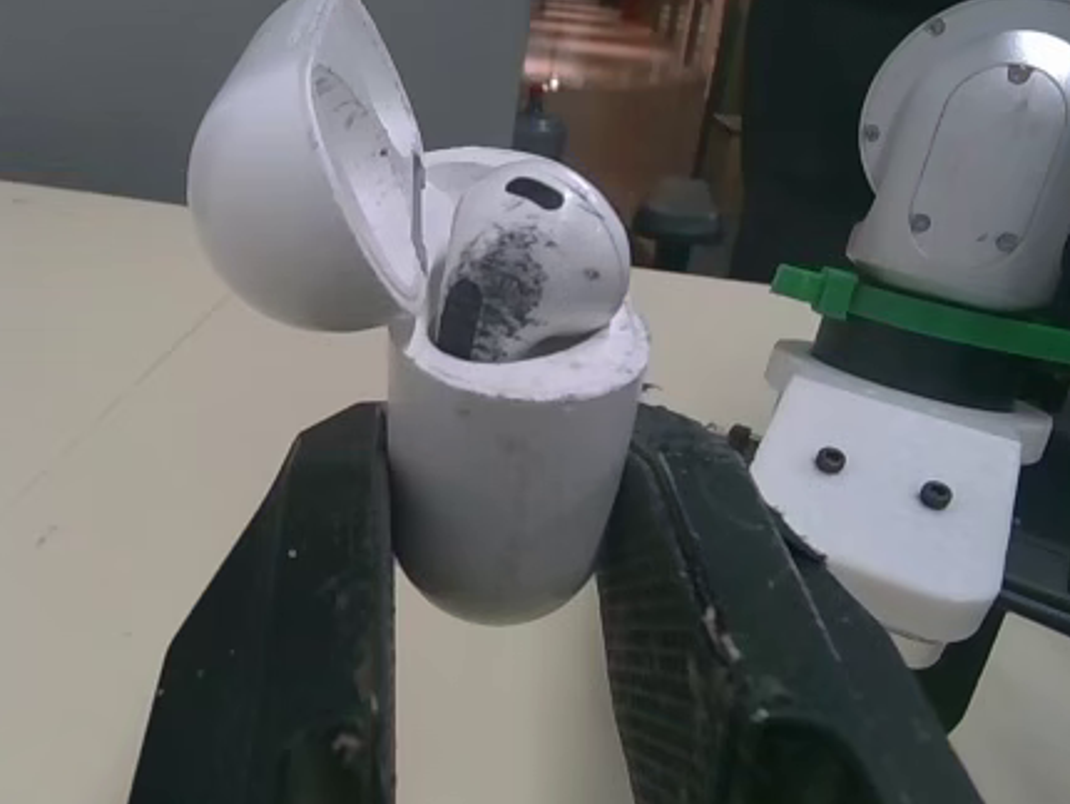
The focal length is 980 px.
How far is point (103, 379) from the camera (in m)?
0.45
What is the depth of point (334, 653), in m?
0.06
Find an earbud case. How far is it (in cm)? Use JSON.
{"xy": [319, 202], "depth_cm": 6.8}
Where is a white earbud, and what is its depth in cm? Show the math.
Pixel: (541, 257)
Edge pixels: (518, 358), (559, 165)
Span in the image = √((559 - 518)² + (358 - 165)²) = 197 px
Physical span ≈ 1.5 cm
Distance = focal length × physical span / span in the image = 980 × 1.5 / 197 = 7.5 cm
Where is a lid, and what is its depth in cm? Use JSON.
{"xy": [307, 145], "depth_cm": 6.7}
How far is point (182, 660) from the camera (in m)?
0.07
